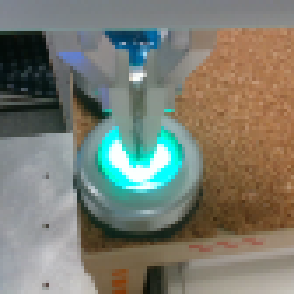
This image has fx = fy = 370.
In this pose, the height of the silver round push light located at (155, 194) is 4 centimeters.
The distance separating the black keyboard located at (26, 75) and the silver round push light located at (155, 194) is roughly 152 centimeters.
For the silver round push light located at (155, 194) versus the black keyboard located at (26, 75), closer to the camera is the silver round push light.
